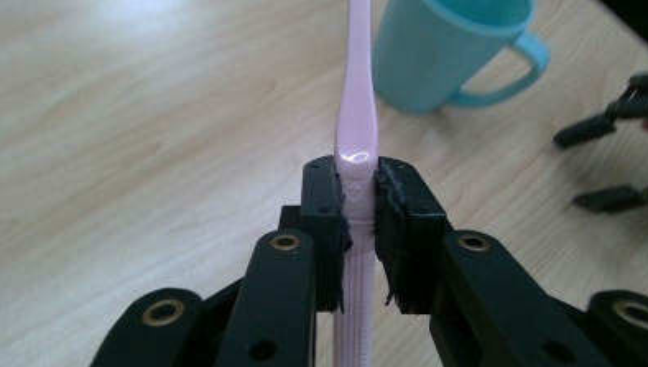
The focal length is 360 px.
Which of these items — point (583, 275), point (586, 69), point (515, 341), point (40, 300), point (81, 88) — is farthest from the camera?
point (586, 69)

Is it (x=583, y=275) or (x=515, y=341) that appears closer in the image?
(x=515, y=341)

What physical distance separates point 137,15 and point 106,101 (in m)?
0.082

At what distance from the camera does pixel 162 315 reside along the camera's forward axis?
0.060 m

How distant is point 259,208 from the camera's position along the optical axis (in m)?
0.238

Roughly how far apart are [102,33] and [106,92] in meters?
0.054

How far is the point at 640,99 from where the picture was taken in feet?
0.862

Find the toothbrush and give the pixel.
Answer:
(359,109)

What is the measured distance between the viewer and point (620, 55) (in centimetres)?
39.6

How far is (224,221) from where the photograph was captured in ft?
0.755

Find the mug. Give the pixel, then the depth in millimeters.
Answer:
[451, 41], 218 millimeters

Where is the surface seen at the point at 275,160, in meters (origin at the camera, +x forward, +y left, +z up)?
(0.254, 0.035, 0.016)

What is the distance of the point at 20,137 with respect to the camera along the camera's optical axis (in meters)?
0.222

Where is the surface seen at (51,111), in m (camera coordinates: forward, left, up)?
(0.232, 0.180, 0.048)

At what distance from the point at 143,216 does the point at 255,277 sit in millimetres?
186

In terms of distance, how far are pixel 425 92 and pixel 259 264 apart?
23.6cm

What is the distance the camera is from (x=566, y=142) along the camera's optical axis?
304 mm

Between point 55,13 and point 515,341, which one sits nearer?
point 515,341

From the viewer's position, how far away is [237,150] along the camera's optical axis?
0.251 m
